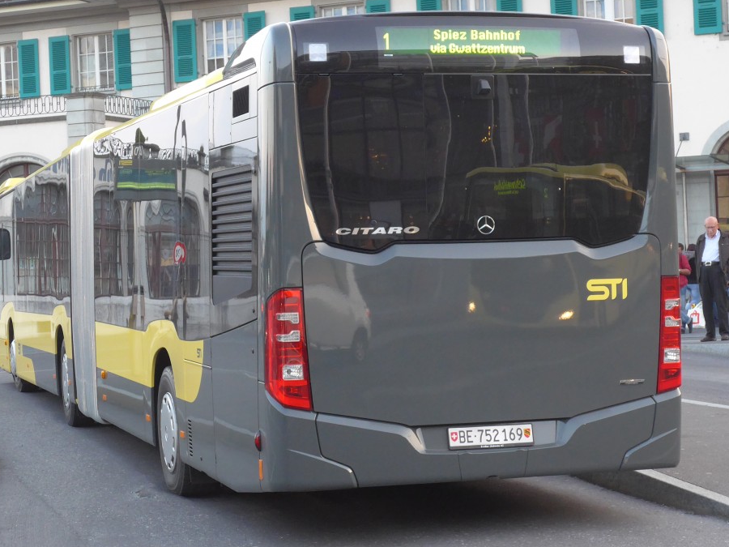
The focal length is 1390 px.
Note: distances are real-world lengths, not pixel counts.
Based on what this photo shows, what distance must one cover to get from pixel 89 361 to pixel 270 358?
5810 millimetres

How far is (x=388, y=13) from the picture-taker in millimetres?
7523

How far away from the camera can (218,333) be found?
807 centimetres

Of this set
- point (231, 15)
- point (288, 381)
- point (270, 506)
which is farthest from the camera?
point (231, 15)

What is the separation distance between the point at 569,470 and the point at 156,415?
11.6ft

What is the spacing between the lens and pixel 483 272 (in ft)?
24.3

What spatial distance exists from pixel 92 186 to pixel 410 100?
563cm

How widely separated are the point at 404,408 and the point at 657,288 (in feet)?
5.24

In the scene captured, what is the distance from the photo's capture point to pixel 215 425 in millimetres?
8167

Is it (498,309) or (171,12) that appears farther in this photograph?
(171,12)

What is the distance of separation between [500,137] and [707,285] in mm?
13776

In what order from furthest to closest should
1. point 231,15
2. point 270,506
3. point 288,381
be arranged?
point 231,15
point 270,506
point 288,381

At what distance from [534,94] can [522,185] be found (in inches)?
19.9

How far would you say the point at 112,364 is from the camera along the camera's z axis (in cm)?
1145

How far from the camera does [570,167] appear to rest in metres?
7.55

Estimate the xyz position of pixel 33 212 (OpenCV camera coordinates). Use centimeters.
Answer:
(-388, -71, 1612)

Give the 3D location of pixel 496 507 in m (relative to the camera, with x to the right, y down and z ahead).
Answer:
(0.81, 1.45, 8.59)

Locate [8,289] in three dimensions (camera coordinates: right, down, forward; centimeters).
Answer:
(-483, 22, 1866)

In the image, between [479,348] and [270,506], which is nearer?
[479,348]

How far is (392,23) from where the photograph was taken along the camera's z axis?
7375 millimetres

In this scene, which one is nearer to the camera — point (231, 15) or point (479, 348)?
point (479, 348)

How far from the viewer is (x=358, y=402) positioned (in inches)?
285

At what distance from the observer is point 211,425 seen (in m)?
8.25
